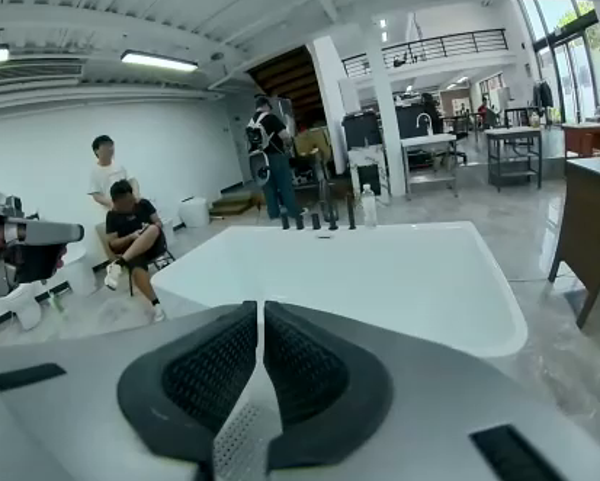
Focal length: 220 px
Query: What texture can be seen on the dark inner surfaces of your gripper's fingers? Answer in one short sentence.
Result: They have a bumpy, grid-like texture.
Query: How far off is the bathtub at [372, 271] from whoever took this picture? Round it.
Result: 1.0 meters.
Query: Please verify whether the lens is less than 8.2 meters from the point at [225, 122].
Result: Yes.
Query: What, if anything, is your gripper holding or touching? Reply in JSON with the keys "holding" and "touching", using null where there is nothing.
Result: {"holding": null, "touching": null}
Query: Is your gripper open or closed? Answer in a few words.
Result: Closed, or nearly so.
Query: Find out if the point at [250, 257] is farther than 2 meters from the camera
Result: No.
Query: By what amount is the point at [318, 51] deeper than the point at [419, 291]? Round it.
Result: 1.9 meters.
